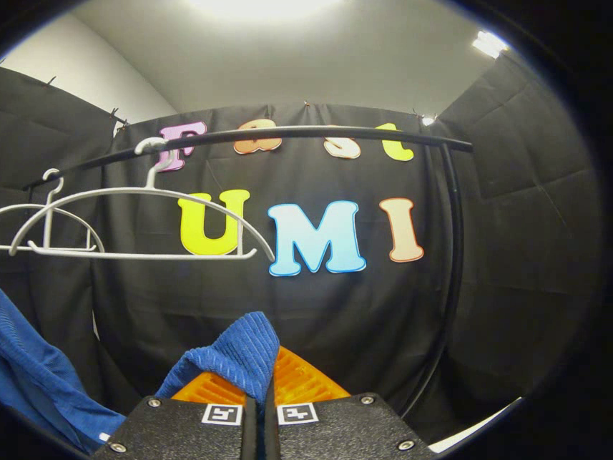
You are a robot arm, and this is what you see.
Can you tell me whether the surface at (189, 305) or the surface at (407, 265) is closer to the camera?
the surface at (189, 305)
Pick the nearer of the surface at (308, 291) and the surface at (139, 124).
the surface at (308, 291)
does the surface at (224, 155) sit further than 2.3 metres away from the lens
nope
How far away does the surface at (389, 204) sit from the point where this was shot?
around 0.910 metres
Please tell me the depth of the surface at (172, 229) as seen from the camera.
around 0.833 metres
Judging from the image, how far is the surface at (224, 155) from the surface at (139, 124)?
around 0.633 metres
